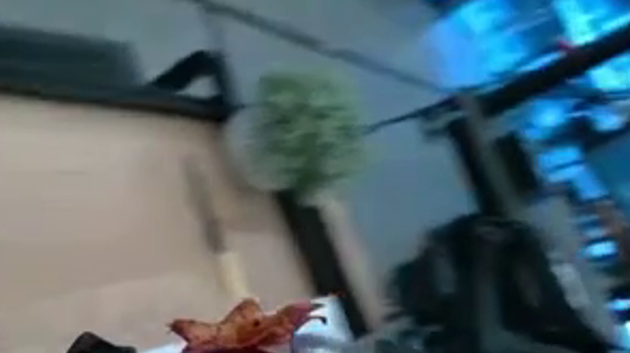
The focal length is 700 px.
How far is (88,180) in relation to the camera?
1.817 ft

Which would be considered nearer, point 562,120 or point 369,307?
point 369,307

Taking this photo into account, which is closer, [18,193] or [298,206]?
[18,193]

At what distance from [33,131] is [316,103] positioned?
11.31 inches

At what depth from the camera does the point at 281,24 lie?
149.05 inches

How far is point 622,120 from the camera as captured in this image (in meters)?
1.11

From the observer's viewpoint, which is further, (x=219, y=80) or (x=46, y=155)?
(x=219, y=80)

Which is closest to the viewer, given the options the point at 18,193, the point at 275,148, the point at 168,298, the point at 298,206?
the point at 18,193

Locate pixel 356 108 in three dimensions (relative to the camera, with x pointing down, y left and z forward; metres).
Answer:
(-0.069, -0.039, 0.738)

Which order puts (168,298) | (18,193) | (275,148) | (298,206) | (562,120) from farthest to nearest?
(562,120) > (298,206) > (275,148) > (168,298) > (18,193)

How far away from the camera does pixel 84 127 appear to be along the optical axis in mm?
580

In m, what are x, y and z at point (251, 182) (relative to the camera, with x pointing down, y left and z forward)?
(0.008, 0.071, 0.754)

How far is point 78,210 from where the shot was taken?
20.66 inches

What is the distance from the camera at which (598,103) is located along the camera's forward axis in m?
1.21

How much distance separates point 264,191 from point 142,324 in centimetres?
30.9

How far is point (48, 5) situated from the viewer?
6.977ft

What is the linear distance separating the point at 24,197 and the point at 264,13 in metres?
3.26

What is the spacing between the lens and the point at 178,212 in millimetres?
645

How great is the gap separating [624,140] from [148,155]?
0.75 m

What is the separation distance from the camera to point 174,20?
9.194ft

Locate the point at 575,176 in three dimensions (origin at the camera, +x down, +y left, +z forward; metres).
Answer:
(0.004, -0.423, 1.245)

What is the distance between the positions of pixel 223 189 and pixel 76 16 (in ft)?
5.67

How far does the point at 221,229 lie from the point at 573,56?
0.84 meters
